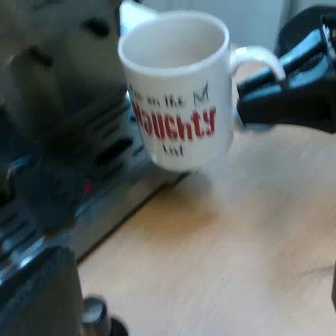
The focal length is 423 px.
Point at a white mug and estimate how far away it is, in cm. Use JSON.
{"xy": [176, 91], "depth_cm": 28.6}
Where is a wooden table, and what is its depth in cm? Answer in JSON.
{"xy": [245, 238], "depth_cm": 46.3}
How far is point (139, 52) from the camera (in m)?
0.325
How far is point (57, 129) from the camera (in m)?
0.485
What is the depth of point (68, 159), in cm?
45.7
